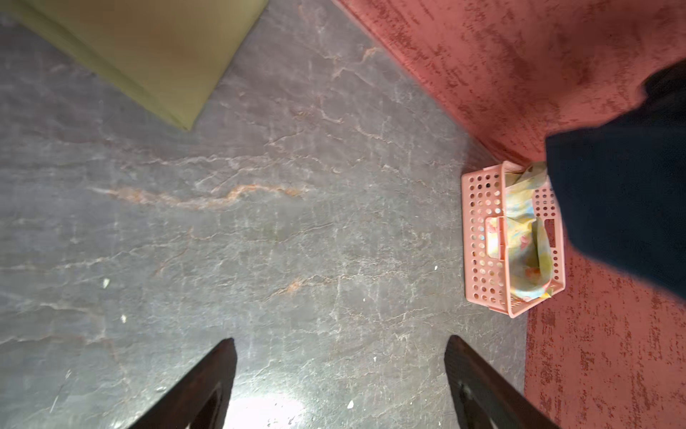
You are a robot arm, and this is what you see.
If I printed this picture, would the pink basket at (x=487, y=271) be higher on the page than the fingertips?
yes

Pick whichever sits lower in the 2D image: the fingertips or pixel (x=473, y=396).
pixel (x=473, y=396)

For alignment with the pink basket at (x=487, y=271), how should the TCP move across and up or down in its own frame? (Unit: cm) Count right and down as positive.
[26.8, 20.0]

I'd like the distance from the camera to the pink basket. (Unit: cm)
43.9

